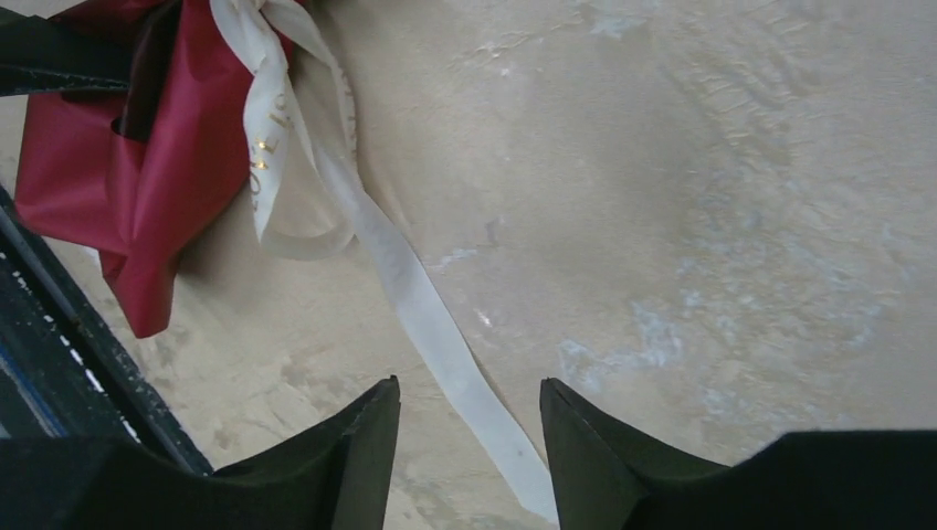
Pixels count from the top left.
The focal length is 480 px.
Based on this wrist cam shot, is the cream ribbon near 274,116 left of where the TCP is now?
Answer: yes
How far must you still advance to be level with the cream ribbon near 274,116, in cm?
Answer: 9.4 cm
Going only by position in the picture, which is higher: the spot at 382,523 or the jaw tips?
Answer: the jaw tips
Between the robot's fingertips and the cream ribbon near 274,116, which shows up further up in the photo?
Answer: the cream ribbon near 274,116
